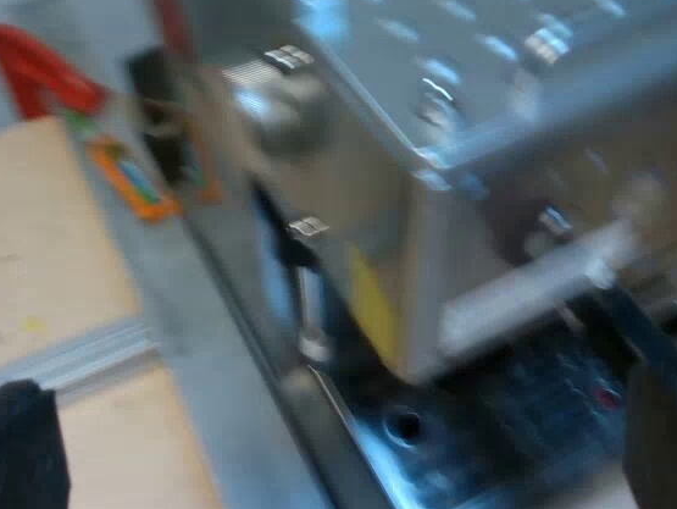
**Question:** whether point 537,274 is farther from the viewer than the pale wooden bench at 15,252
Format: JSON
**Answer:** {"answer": false}

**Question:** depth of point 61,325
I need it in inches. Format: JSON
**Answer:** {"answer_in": 20.4}

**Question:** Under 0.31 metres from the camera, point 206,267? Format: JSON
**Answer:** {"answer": false}

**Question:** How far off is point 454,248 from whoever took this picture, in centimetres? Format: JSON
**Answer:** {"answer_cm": 19.5}

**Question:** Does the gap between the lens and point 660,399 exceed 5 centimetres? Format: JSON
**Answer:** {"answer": true}

